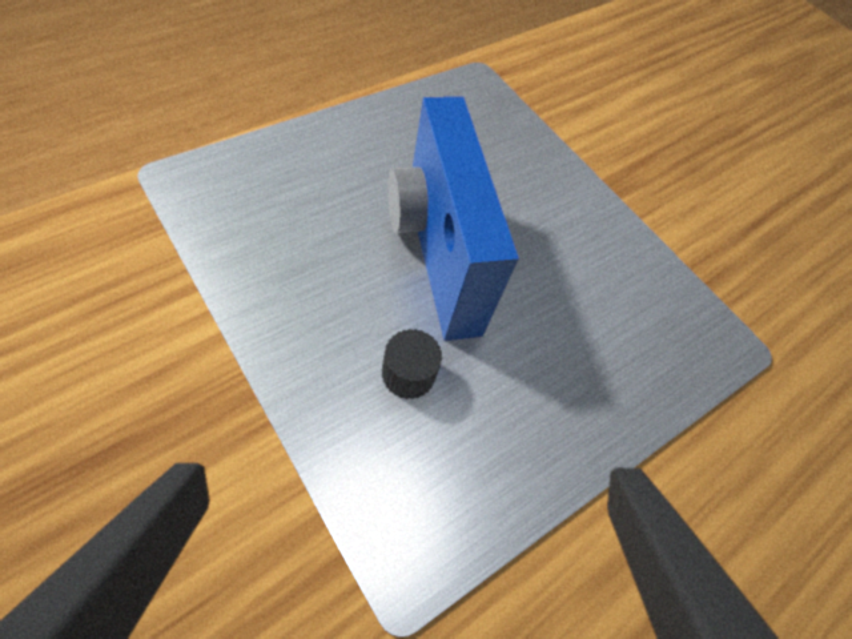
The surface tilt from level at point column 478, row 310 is 90 degrees.
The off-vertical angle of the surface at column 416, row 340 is 90 degrees.
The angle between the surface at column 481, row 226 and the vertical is 90 degrees.
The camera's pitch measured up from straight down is 31 degrees.
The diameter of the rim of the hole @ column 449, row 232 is 2.0cm.
